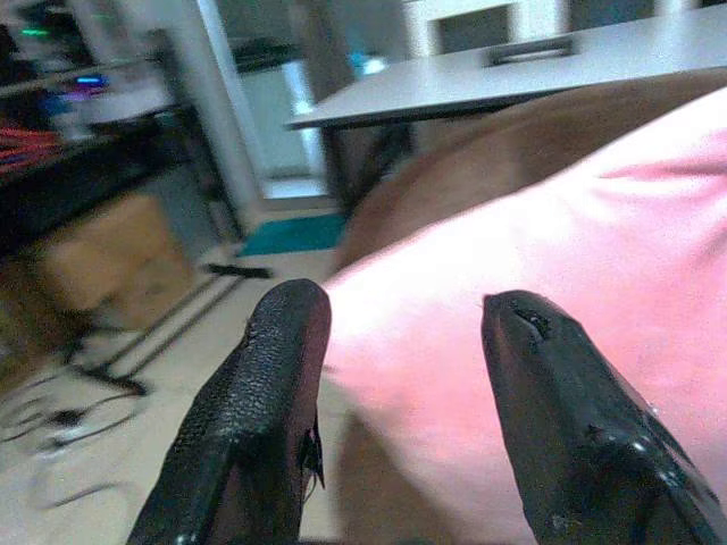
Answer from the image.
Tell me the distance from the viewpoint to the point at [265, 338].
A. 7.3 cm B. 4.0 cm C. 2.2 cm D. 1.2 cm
A
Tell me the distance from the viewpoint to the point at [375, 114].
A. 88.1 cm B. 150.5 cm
A
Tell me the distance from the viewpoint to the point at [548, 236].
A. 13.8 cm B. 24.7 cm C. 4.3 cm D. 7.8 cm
B
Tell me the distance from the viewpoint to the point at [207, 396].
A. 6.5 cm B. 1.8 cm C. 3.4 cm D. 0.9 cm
A
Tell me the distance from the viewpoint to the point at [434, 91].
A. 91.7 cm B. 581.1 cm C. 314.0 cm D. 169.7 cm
A
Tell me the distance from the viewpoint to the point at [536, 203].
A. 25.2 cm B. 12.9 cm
A
